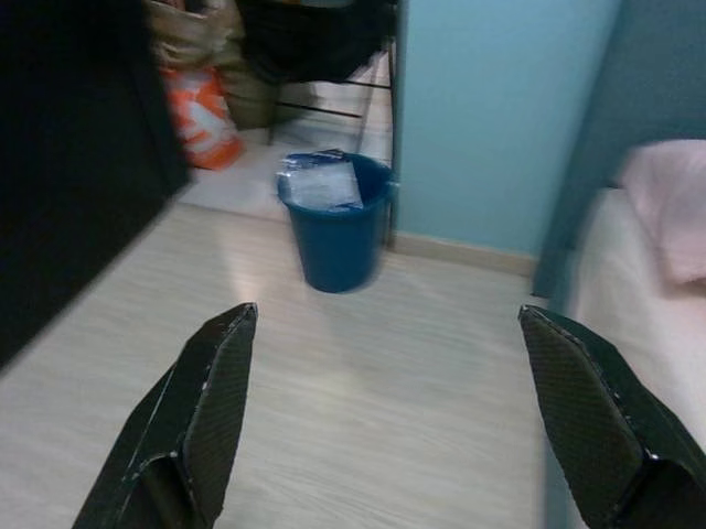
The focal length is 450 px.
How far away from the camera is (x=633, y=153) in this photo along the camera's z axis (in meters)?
0.835

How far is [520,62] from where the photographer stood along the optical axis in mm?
891

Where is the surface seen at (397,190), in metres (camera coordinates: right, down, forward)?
(0.115, -0.182, 1.173)

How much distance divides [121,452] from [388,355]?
3.179 feet

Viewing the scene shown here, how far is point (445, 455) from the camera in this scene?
2.765 feet

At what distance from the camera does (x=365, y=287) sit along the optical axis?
1.182 metres

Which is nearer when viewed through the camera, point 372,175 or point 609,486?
point 609,486

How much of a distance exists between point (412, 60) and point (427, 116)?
125 mm

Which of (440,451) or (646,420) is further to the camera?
(440,451)

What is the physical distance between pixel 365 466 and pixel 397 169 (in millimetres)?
681

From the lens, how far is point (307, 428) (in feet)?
2.905

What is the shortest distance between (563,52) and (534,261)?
20.15 inches

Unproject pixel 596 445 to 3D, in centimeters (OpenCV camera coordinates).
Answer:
(4.2, 3.2, 7.8)

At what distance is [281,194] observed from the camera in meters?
1.048

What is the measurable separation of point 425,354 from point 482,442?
0.221 meters

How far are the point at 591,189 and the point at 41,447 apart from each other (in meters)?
1.182

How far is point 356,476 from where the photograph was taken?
0.818 meters

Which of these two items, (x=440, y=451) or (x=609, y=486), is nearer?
(x=609, y=486)

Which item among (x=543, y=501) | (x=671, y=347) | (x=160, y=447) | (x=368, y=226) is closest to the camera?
(x=160, y=447)

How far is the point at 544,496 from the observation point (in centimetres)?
78.8

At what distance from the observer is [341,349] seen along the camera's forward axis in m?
1.025

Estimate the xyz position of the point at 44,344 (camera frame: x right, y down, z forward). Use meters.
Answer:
(-0.712, 0.193, 1.046)

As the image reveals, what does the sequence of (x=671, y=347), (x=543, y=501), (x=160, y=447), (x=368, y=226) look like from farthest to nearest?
(x=368, y=226) → (x=543, y=501) → (x=671, y=347) → (x=160, y=447)
